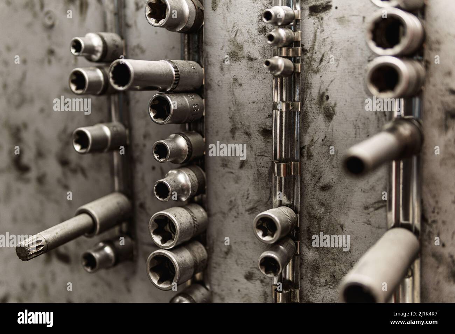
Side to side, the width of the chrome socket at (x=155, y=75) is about 2.0 cm.
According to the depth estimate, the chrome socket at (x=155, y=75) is 45.0 cm from the camera.
